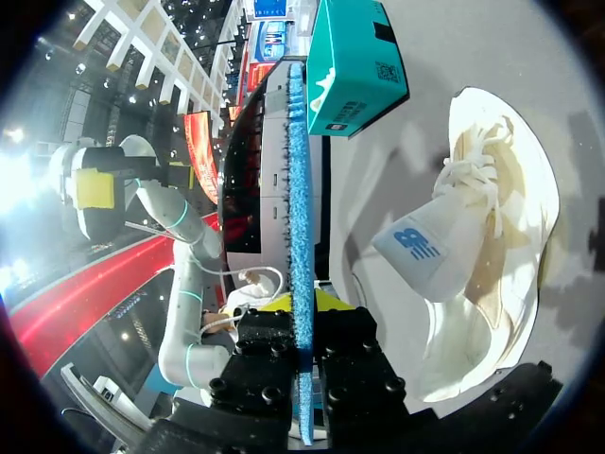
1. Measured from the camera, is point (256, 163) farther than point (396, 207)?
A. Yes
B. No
A
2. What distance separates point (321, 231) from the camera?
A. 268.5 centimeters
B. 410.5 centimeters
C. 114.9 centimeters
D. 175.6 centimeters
A
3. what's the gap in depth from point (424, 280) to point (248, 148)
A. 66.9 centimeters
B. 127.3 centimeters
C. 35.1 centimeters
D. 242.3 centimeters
D
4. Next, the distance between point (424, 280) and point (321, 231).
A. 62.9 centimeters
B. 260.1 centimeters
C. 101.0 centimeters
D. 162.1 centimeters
B
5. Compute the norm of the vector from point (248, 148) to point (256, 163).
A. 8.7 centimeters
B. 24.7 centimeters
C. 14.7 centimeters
B
